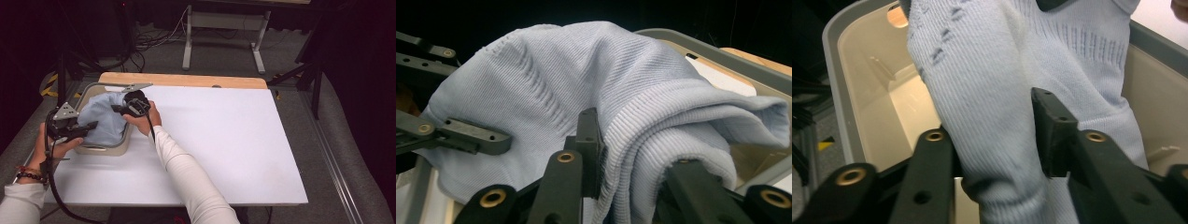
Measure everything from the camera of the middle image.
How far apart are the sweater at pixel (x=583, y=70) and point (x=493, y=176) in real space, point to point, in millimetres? around 97 mm
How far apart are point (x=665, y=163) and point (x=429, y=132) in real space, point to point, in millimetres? around 135 mm
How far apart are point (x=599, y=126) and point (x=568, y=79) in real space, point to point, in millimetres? around 37 mm
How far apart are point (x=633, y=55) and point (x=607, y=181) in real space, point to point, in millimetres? around 56 mm
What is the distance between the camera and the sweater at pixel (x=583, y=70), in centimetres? around 10.7 cm
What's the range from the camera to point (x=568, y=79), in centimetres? around 11.5 cm
